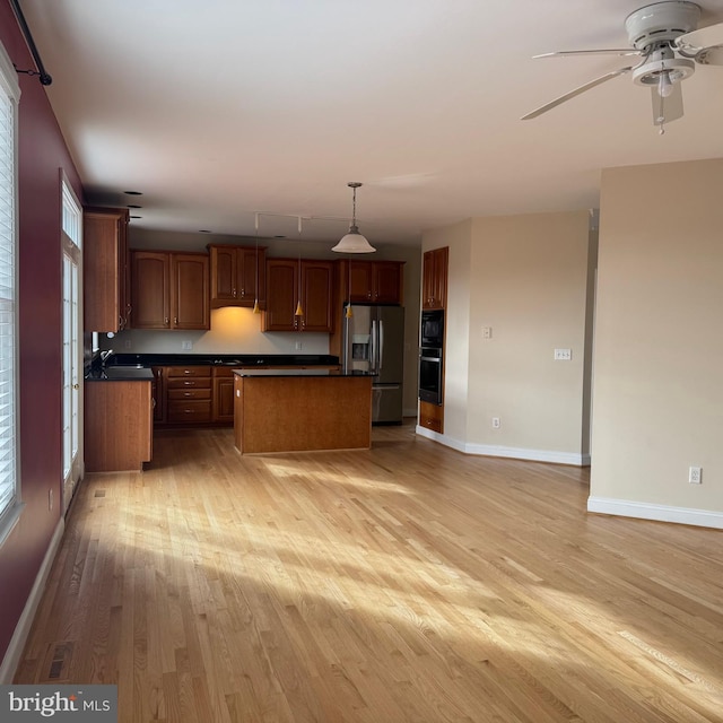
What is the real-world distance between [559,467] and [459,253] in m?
2.49

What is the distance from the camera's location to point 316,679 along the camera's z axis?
244 centimetres

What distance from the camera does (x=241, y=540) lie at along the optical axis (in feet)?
13.1

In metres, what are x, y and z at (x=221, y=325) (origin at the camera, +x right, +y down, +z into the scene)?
(-1.92, -0.49, 8.89)

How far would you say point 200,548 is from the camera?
3.82 metres

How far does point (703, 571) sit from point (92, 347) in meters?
5.81

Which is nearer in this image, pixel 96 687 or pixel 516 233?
pixel 96 687

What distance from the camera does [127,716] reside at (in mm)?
2166

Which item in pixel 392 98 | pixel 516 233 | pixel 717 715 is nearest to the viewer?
pixel 717 715

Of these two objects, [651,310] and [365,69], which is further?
[651,310]

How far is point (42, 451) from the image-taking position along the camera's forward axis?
317cm

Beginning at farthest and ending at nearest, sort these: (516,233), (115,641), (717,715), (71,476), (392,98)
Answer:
(516,233) > (71,476) > (392,98) > (115,641) > (717,715)

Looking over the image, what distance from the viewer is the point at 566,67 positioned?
9.57 feet

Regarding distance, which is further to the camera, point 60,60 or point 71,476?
point 71,476

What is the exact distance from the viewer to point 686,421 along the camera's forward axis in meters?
4.48

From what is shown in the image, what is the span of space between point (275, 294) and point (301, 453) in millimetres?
2824

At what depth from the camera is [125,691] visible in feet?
7.60

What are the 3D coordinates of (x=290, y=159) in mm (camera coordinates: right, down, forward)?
(-501, -1432, 4594)

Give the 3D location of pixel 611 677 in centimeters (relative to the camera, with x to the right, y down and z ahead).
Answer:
(96, 122, 249)

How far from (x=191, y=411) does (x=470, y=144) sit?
531cm

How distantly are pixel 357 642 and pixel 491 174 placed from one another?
11.6 feet

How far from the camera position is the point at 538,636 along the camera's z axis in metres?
2.81

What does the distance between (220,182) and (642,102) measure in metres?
3.32
